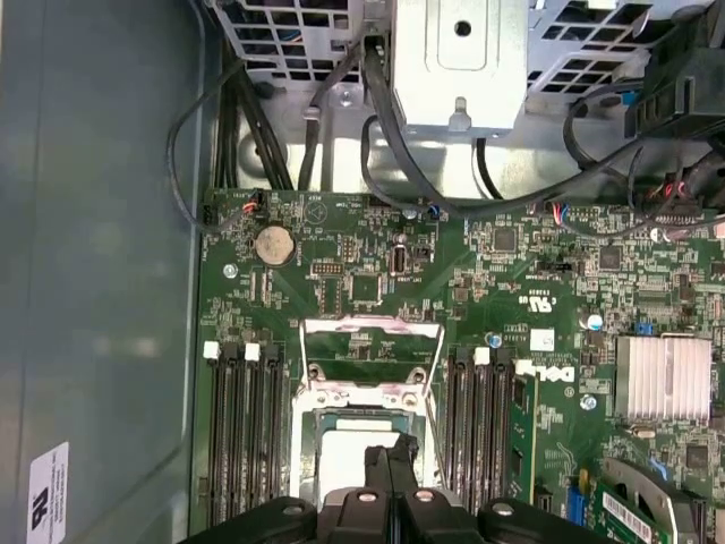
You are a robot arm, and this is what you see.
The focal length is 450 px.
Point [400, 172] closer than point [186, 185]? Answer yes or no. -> No.
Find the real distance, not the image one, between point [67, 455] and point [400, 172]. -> 20.1 cm.
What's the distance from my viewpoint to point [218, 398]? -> 23.6 cm.
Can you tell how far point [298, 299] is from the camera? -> 24.1 cm.
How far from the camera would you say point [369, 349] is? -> 24.1 cm.
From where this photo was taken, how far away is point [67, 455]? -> 13.6 cm.
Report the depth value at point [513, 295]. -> 24.3 cm.
